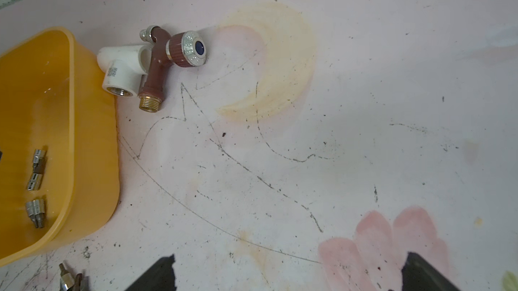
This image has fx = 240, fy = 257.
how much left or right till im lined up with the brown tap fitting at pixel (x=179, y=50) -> 4.8 in left
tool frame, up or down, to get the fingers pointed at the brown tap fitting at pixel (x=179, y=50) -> up
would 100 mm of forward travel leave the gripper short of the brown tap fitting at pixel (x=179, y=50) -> yes
